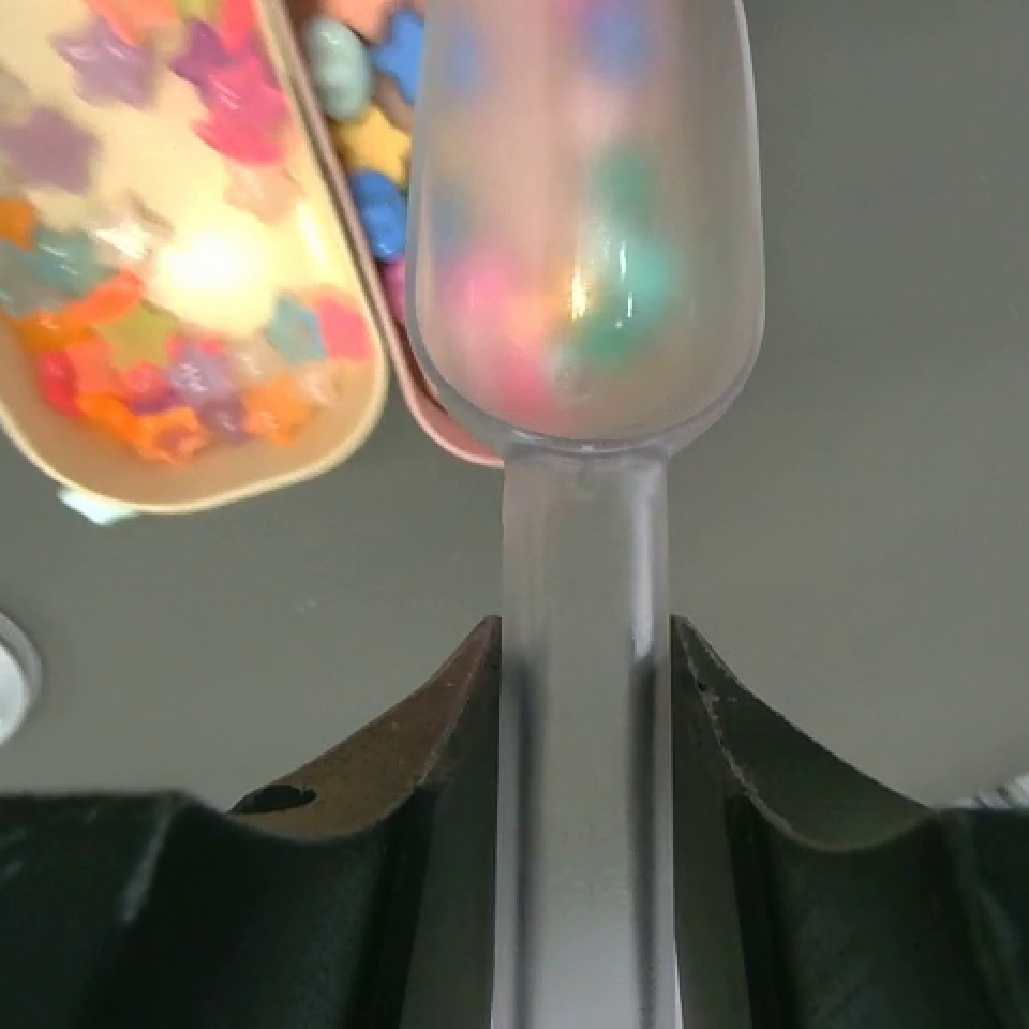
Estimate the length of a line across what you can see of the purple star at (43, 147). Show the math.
Actual size ~ 1.9 cm
Opposite edges: (36, 182), (51, 109)
Size in the image = sqrt((51 - 36)**2 + (182 - 109)**2) = 75 px
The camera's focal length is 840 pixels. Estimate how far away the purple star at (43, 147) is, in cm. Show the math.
Distance from the camera = focal length * actual size / size in the image = 840 * 1.9 / 75 = 21.3 cm
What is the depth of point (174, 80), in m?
0.22
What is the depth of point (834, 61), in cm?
28.6
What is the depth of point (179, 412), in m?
0.26
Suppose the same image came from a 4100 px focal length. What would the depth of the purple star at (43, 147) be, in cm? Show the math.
Distance from the camera = focal length * actual size / size in the image = 4100 * 1.9 / 75 = 103.9 cm
